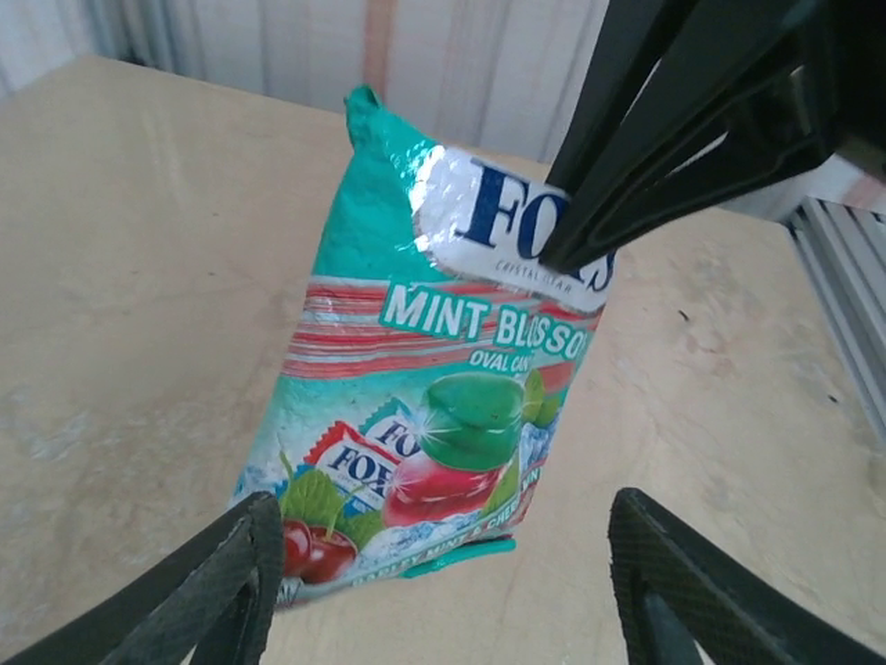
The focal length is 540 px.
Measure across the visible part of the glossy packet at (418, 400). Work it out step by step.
Physical size ~ 12.3 cm
Edge pixels: (367, 580), (486, 162)
Apparent size = sqrt((486 - 367)**2 + (580 - 162)**2) = 435 px
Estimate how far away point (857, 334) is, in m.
0.439
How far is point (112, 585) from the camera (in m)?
0.227
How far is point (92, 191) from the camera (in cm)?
39.0
